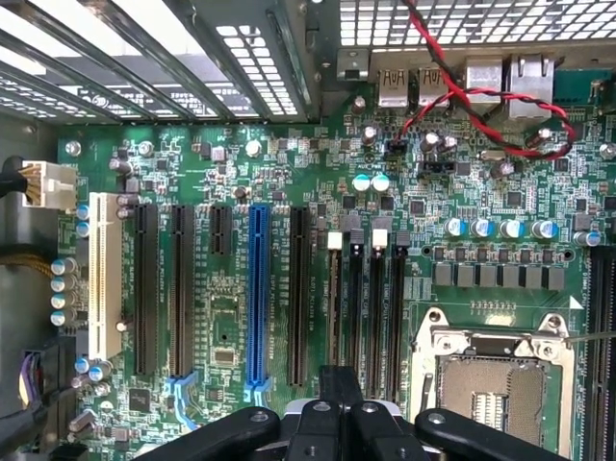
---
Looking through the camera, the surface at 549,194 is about 18.1 centimetres away.
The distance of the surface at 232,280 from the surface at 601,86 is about 20.3 centimetres.
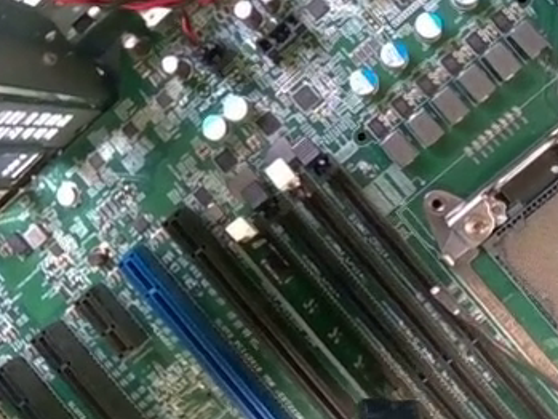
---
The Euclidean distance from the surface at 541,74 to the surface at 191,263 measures 13.0 centimetres.
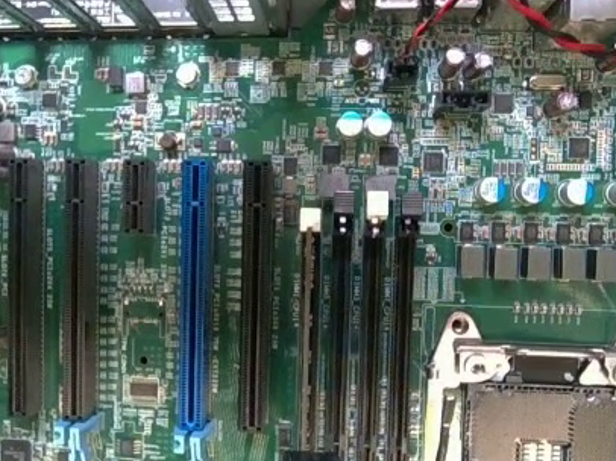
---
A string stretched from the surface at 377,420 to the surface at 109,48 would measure 15.8 centimetres.
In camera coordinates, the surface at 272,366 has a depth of 20.4 centimetres.
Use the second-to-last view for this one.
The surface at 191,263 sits 21.8 centimetres from the camera.
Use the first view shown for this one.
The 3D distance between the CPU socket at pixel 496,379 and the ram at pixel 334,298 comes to 9.2 centimetres.
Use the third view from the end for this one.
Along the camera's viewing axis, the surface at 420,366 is 18.9 centimetres out.
